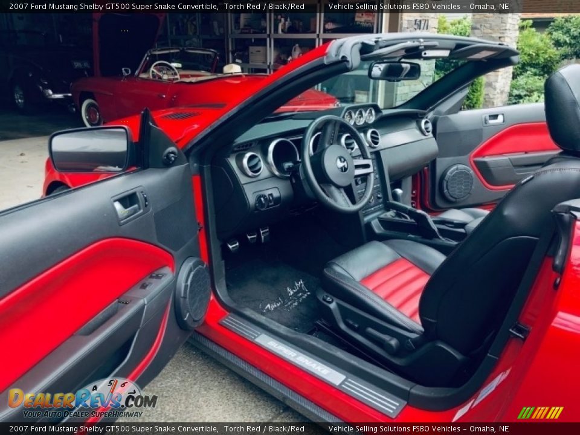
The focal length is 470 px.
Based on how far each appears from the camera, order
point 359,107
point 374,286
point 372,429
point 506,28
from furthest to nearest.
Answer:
point 506,28
point 359,107
point 374,286
point 372,429

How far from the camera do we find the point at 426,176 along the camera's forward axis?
338 centimetres

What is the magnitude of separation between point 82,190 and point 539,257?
139 centimetres

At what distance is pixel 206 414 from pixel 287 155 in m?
1.29

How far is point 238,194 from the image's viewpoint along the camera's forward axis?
7.13ft

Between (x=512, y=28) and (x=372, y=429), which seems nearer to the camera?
(x=372, y=429)

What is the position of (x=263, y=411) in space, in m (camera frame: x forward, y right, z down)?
(2.03, -0.12, 0.84)

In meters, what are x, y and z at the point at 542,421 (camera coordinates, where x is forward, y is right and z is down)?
(1.12, 0.60, 0.49)

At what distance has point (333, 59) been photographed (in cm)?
152

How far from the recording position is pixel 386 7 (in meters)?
7.23

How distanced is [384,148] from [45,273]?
206cm

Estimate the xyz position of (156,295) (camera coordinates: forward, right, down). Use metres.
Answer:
(1.71, -0.48, 0.28)

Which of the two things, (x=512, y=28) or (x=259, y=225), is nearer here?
(x=259, y=225)

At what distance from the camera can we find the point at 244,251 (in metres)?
2.79

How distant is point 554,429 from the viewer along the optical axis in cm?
111

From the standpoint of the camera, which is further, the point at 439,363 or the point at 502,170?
the point at 502,170

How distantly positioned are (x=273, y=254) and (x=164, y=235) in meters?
1.14

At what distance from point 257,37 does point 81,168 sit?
7674 mm

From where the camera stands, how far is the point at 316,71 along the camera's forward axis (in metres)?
1.61

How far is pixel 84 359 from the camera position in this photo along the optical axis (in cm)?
139

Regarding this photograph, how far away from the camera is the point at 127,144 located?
1832mm

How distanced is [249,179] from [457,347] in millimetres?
1155

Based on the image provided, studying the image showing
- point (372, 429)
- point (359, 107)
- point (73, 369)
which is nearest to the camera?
point (73, 369)
